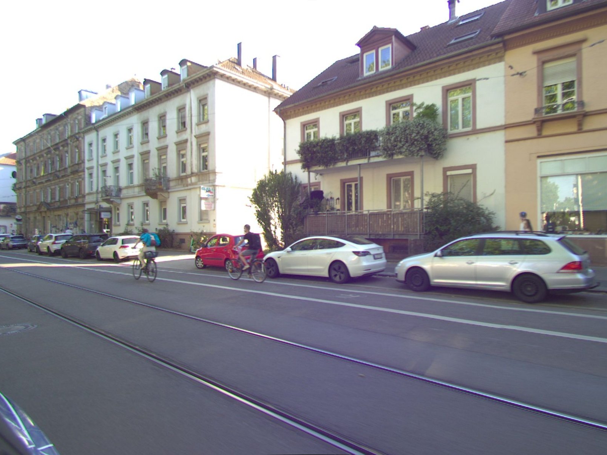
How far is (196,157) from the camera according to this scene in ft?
90.6

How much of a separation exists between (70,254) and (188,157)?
33.7 ft

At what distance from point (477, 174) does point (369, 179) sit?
196 inches

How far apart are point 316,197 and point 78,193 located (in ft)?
114

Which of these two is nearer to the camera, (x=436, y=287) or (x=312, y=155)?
(x=436, y=287)

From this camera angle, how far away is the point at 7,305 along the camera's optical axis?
8.15 metres

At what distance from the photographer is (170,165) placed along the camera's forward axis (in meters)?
30.3

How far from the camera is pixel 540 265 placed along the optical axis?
25.7ft

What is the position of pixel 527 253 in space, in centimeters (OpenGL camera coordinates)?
(480, -55, -797)

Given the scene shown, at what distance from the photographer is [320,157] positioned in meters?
17.8

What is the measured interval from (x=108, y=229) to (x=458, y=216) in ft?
123

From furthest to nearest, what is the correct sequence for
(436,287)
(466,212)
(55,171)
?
(55,171) → (466,212) → (436,287)

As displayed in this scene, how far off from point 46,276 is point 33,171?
166ft

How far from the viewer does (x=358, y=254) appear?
11.1 meters

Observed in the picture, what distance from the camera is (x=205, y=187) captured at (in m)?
26.6

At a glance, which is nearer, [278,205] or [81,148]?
[278,205]

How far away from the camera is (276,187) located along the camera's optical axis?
20.0 meters

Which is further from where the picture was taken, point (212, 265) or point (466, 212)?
point (212, 265)

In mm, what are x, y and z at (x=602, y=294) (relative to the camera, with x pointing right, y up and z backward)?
(6996, -1511, -8651)

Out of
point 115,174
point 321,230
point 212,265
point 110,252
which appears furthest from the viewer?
point 115,174

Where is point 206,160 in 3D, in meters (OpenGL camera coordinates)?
(-7.47, 5.02, -29.59)

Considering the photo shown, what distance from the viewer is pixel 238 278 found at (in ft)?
41.1

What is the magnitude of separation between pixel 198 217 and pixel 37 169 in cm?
4010
